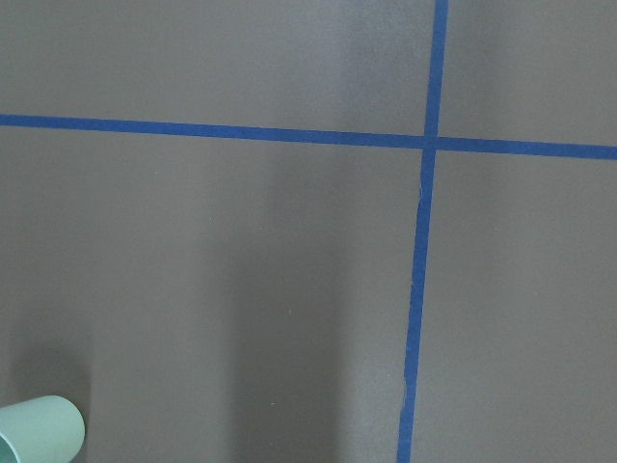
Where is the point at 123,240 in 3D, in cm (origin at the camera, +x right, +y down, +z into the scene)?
(-16.2, 0.9, 38.9)

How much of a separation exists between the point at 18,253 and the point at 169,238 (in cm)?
14.4

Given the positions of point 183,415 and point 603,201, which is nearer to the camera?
point 603,201

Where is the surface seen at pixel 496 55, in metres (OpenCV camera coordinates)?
(0.150, -0.139, 0.354)

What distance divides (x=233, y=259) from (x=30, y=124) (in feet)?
0.75

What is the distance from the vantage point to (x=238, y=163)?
0.38m

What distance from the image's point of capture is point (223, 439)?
0.37 metres

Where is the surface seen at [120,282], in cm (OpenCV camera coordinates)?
(-16.4, 4.6, 38.8)

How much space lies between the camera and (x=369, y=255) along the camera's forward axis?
0.36 metres

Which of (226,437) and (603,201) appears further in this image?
(226,437)

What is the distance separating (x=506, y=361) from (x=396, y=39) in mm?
272

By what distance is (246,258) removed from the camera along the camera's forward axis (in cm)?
37.4

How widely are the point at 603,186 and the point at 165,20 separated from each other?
1.270ft

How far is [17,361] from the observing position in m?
0.40

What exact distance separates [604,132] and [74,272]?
1.486 feet

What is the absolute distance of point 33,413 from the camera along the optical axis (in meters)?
0.34

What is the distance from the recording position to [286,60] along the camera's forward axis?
1.235 feet

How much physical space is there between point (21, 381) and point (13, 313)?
0.06m

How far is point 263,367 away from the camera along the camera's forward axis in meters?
0.37

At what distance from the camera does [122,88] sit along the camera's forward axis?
1.297ft
